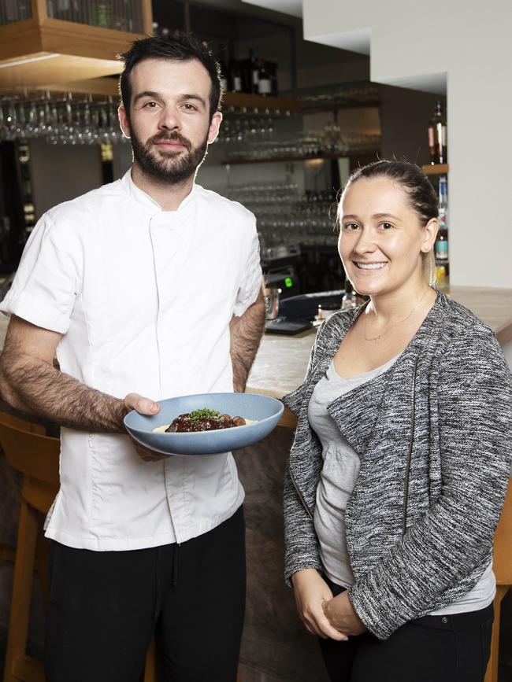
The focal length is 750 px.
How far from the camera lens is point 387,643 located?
1.27 meters

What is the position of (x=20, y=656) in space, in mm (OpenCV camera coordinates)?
(-690, 927, 2203)

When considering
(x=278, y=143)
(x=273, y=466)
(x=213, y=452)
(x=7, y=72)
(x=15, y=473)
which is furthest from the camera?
(x=278, y=143)

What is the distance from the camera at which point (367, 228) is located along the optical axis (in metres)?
1.34

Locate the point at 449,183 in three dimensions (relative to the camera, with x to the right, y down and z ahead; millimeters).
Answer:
(867, -706, 3365)

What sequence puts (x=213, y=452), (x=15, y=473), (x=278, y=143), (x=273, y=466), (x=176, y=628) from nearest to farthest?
1. (x=213, y=452)
2. (x=176, y=628)
3. (x=273, y=466)
4. (x=15, y=473)
5. (x=278, y=143)

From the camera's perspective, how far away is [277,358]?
2.46m

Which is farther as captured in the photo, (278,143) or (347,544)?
(278,143)

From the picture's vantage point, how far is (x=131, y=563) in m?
1.51

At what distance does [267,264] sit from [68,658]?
4.64 metres

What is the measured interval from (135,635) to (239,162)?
242 inches

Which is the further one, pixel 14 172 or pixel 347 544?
pixel 14 172

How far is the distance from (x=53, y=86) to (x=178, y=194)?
8.18ft

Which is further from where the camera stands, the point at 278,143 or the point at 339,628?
the point at 278,143

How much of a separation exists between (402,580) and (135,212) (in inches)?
34.1

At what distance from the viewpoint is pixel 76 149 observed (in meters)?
7.34

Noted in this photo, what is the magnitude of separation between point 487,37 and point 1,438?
99.7 inches

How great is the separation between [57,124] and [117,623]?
3716 millimetres

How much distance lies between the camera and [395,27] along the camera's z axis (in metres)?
3.30

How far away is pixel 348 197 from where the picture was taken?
1387 millimetres

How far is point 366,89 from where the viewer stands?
6.55 meters

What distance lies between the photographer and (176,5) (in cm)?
527

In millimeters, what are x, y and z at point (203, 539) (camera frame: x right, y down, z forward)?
(-110, 416, 1573)
